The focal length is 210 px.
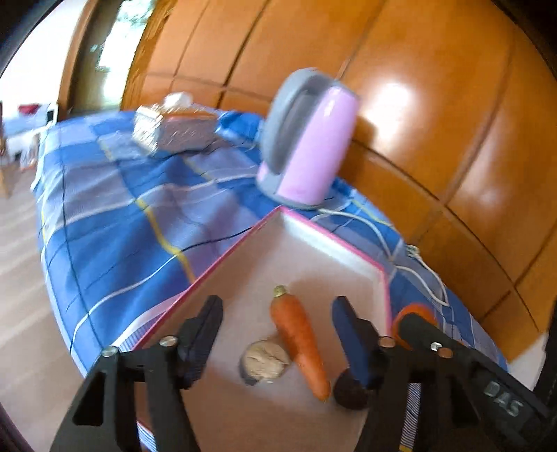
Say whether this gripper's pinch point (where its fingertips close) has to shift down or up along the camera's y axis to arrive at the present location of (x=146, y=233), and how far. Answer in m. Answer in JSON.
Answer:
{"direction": "up", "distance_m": 0.044}

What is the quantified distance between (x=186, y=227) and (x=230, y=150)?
34.1 cm

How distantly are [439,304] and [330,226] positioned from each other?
31.5 centimetres

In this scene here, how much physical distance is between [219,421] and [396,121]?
61.3 centimetres

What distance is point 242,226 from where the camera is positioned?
28.7 centimetres

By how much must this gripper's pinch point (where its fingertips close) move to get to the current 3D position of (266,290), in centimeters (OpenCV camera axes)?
(-1.0, 1.5, 8.5)

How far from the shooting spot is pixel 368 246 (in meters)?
0.369

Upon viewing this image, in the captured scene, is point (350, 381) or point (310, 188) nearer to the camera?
point (350, 381)

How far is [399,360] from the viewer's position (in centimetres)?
6.2

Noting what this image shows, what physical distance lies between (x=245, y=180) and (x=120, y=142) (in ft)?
1.048

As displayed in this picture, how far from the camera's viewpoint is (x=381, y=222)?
495 mm

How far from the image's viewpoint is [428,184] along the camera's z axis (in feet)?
1.368

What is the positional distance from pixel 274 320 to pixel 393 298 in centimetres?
24.4

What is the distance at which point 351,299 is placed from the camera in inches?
10.05

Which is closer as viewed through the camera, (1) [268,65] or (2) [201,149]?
(2) [201,149]

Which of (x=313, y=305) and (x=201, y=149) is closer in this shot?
(x=313, y=305)

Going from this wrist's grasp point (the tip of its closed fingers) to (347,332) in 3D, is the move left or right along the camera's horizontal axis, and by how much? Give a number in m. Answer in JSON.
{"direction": "right", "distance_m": 0.033}

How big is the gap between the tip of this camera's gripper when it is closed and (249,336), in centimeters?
6.3

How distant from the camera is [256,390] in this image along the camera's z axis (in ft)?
0.434

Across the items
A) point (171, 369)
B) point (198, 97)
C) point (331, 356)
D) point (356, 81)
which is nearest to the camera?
point (171, 369)

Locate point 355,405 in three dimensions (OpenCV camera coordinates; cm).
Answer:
(6.5, 13.3, 12.8)

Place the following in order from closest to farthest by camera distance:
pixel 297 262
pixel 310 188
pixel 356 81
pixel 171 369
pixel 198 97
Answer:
1. pixel 171 369
2. pixel 297 262
3. pixel 310 188
4. pixel 356 81
5. pixel 198 97

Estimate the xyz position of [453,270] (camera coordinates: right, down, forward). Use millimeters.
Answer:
(487, 78, 438)

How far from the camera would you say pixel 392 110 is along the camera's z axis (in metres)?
0.395

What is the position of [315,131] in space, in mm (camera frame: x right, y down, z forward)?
(63, -177, 306)

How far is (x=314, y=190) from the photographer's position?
1.228 feet

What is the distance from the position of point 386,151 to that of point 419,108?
0.153 metres
